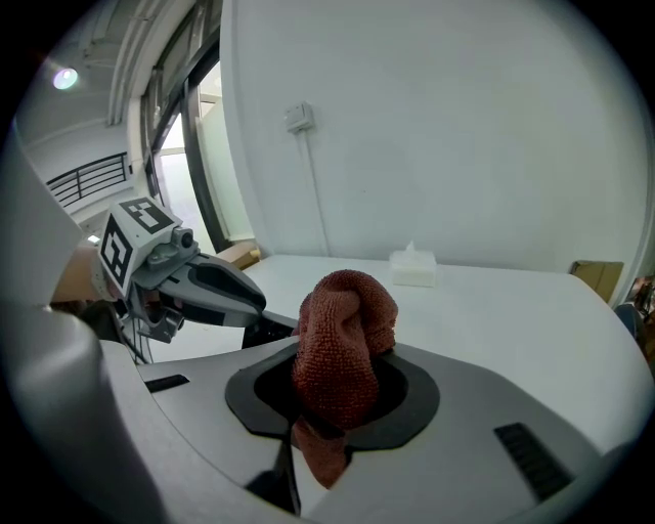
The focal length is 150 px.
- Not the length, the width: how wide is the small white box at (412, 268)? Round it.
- 10 centimeters.
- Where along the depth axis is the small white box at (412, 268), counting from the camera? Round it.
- 31 centimeters.
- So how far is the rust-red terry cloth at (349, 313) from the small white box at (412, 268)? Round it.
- 28 centimeters.
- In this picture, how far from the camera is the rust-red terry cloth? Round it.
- 7 centimeters.
